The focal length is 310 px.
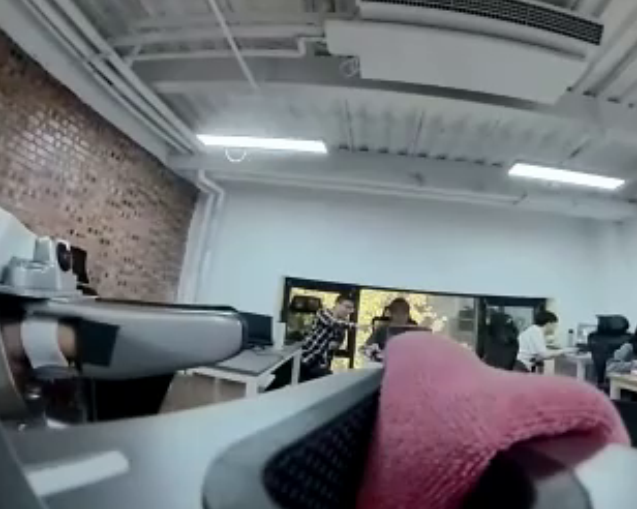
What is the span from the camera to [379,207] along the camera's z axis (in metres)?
3.731

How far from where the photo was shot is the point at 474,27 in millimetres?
1258

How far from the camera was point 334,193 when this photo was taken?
3.845 meters

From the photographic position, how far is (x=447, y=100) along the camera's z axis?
6.195ft

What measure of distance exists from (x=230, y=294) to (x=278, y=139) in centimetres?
222.9

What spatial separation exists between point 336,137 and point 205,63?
160.7cm

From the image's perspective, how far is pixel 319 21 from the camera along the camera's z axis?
160.7cm

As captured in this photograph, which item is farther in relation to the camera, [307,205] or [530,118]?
[307,205]

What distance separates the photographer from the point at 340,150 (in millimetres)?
3528

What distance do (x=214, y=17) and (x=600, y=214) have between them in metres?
4.190

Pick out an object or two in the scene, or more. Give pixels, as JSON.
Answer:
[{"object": "cloth", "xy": [460, 427]}]

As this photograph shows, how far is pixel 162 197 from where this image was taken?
11.823 ft

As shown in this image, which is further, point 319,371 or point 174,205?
point 174,205

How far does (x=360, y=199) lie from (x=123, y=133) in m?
2.651

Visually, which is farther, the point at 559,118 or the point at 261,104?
the point at 261,104

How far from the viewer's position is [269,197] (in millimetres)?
3996

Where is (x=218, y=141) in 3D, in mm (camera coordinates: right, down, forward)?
(-898, -946, 2665)

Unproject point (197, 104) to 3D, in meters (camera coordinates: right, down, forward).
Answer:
(-1.303, -1.484, 3.054)
